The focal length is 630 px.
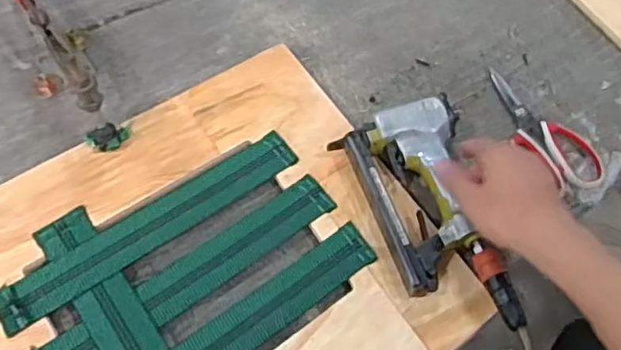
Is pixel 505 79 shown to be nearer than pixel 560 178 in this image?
No

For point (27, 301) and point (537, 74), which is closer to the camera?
point (27, 301)

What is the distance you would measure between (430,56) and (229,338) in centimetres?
39.3

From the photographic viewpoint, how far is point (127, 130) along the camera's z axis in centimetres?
71.8

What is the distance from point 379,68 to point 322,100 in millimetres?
86

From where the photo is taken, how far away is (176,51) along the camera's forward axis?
0.797 meters

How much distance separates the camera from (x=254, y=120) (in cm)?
72.2

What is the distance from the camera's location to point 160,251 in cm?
66.5

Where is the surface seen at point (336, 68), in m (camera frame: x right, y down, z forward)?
(0.033, -0.130, 0.764)

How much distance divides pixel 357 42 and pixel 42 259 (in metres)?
0.405

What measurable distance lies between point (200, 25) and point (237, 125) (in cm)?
17.7

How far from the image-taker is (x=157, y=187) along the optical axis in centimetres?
68.7

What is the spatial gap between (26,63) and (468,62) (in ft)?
1.719

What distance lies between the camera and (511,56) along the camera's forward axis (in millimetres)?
754

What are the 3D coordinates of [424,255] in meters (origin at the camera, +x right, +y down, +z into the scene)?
(0.109, 0.075, 0.600)

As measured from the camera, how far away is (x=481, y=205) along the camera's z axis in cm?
55.6

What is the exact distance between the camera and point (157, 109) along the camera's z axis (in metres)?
0.734

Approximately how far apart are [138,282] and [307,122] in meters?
0.227

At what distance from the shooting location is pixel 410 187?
675 mm

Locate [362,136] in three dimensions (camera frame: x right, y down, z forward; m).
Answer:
(0.057, -0.042, 0.664)

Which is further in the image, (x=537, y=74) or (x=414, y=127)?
(x=537, y=74)
